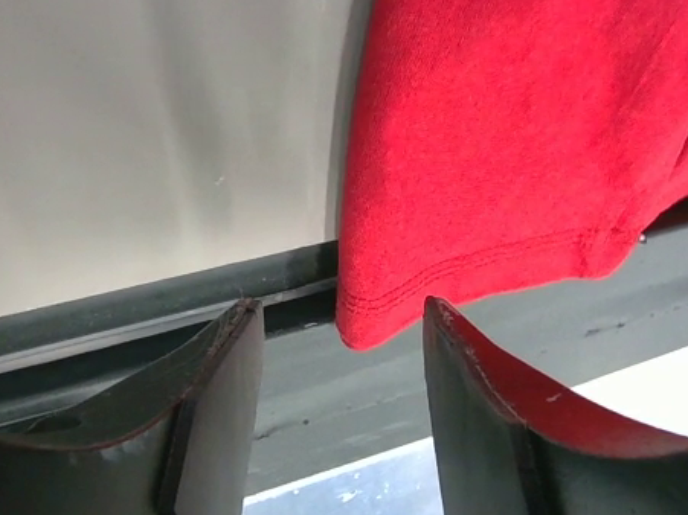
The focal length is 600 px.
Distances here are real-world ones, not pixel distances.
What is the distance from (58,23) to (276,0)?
0.145ft

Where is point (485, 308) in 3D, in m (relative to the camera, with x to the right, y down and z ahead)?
(0.058, 0.021, 0.246)

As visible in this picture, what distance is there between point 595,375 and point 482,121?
0.229 meters

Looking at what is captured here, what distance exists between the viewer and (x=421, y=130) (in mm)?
155

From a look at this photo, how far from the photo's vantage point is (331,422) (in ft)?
0.874

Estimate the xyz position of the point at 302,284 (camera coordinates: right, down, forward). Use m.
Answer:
(-0.014, 0.009, 0.204)

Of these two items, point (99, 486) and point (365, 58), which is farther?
point (365, 58)

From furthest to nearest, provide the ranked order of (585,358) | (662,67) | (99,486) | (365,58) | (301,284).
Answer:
1. (585,358)
2. (301,284)
3. (662,67)
4. (365,58)
5. (99,486)

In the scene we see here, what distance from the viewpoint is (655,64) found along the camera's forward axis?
165 mm

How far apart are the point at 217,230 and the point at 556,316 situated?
6.81 inches

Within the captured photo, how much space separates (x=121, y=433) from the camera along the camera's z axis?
0.068m

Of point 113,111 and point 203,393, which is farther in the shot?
point 113,111

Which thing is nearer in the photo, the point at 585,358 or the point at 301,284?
the point at 301,284

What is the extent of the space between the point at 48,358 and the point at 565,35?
0.601 feet

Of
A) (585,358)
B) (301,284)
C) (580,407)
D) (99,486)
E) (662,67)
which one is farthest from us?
(585,358)

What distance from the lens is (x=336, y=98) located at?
0.150m

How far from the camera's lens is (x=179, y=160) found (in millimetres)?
147

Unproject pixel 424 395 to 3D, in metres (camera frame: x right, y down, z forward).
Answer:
(0.037, 0.064, 0.279)

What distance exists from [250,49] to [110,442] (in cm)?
9.7

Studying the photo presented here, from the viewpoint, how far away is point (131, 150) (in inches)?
5.50

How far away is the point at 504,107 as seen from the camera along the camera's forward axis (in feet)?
0.532

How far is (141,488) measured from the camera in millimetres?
65

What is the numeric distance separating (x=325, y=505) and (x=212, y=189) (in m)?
0.238
